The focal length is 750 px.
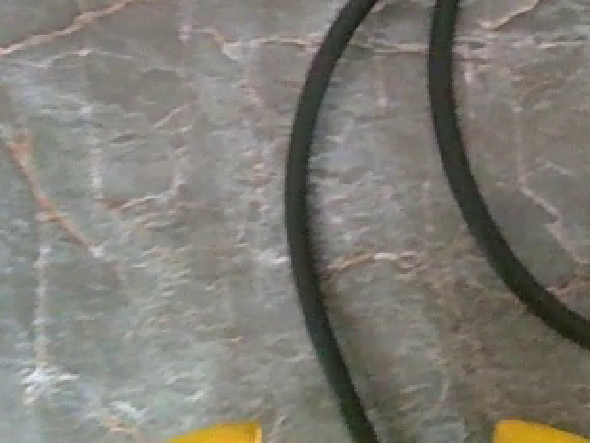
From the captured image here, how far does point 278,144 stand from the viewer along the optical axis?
105mm

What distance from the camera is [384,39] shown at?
0.334 ft

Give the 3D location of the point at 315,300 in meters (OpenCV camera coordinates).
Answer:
(0.003, 0.010, 0.100)

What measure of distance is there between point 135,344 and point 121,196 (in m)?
0.021

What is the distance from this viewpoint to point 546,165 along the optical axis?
3.71 inches

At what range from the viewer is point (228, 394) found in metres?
0.105

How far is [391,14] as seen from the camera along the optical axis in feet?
0.334

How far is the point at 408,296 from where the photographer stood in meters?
0.099

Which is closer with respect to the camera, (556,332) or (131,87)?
(556,332)

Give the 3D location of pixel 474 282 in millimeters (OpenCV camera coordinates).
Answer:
(23, 8, 96)

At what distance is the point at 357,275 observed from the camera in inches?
3.97

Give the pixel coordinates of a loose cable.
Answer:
(303, 185)

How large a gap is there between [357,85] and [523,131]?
0.078 ft

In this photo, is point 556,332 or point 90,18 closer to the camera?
point 556,332

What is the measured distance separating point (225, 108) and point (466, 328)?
46mm

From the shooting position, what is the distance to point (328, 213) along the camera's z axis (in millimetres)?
103
